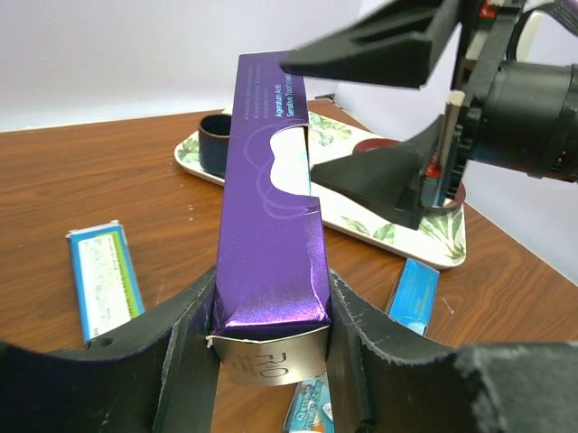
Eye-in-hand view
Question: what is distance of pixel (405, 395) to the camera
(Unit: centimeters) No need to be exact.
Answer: 5 centimeters, roughly.

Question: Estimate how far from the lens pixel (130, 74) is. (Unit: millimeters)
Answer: Depth: 585 millimeters.

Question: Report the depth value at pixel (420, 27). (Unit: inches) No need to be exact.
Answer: 6 inches from the camera.

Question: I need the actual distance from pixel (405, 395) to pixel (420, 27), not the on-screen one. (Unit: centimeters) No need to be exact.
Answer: Somewhere around 16 centimeters.

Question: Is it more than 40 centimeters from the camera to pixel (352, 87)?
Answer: yes

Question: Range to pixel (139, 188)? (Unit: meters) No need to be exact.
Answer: It's roughly 0.47 meters from the lens.

